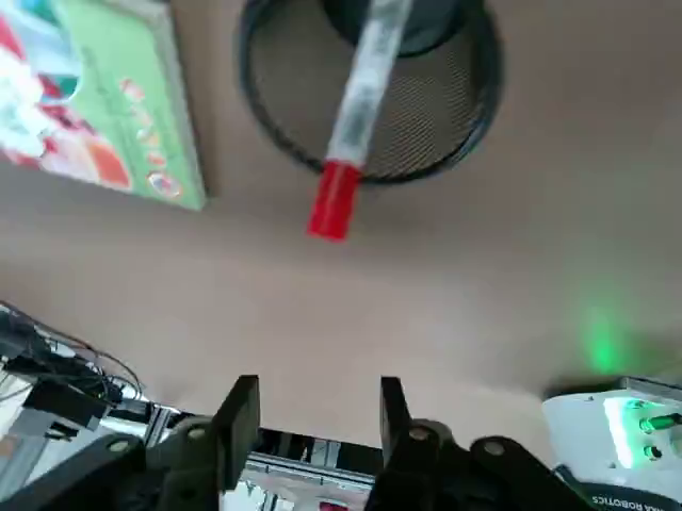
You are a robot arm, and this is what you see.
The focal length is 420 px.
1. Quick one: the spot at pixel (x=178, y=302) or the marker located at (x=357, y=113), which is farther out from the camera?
Probably the spot at pixel (x=178, y=302).
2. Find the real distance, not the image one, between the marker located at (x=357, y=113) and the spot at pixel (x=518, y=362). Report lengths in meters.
I get 0.439 meters.
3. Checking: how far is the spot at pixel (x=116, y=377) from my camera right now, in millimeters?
Depth: 1066 millimeters.
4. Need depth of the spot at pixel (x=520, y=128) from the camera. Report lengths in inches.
Roughly 9.8 inches.
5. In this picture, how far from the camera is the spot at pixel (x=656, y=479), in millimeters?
Maybe 478 millimeters.
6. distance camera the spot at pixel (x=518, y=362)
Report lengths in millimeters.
Around 523 millimeters.
